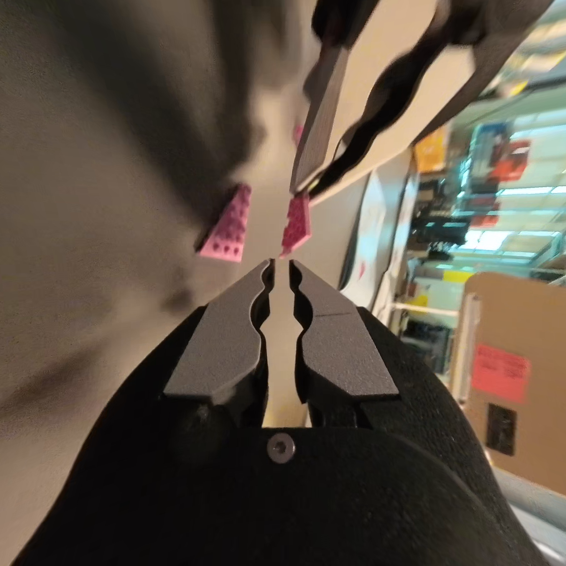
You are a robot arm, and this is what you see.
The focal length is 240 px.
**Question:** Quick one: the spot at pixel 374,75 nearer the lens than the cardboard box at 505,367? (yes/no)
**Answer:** Yes.

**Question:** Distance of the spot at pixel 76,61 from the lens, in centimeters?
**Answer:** 8.0 cm.

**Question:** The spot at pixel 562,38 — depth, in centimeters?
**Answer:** 18.5 cm.

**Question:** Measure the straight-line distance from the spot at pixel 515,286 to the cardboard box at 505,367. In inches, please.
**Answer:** 6.2 in.

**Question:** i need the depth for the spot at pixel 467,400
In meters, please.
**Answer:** 0.410 m.

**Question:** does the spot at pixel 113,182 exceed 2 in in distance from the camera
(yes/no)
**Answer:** Yes.

